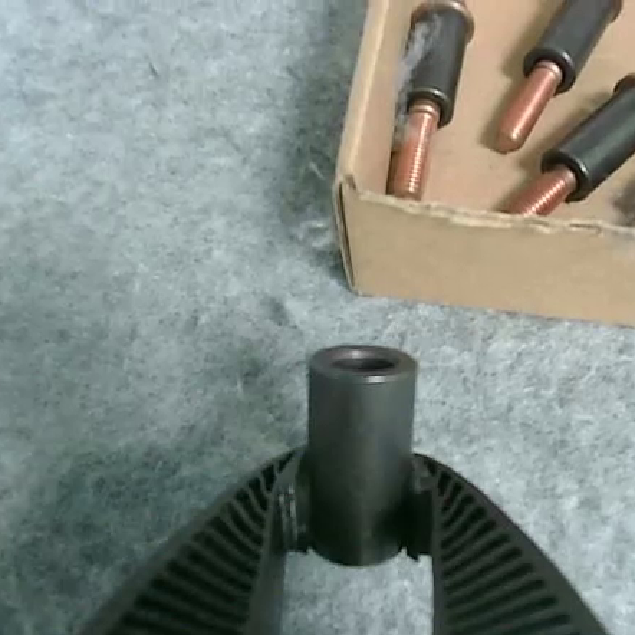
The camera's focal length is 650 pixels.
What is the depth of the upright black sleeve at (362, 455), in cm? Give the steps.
True size ≈ 1.8 cm
Endpoints: (305, 453), (412, 457)
Size in pixels = √((412 - 305)² + (457 - 453)²) = 107 px
Depth = focal length × true size / size in pixels = 650 × 1.8 / 107 = 10.9 cm
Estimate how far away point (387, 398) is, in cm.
10.4
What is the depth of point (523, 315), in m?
0.180
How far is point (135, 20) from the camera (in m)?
0.228
